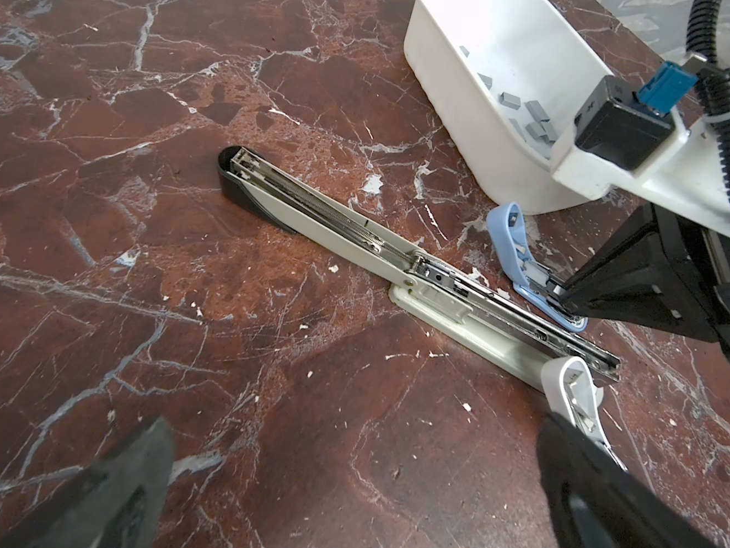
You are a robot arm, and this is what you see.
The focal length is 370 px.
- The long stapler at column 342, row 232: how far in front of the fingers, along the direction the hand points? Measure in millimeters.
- about 150 millimeters
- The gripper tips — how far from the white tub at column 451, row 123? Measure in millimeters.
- about 284 millimeters
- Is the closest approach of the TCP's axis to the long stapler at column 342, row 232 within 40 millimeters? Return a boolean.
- true
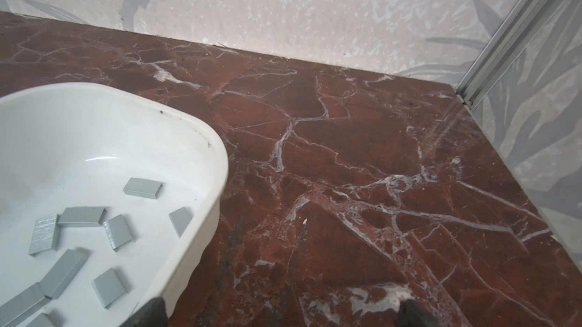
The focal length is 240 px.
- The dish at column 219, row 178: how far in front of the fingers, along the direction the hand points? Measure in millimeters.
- about 59 millimeters
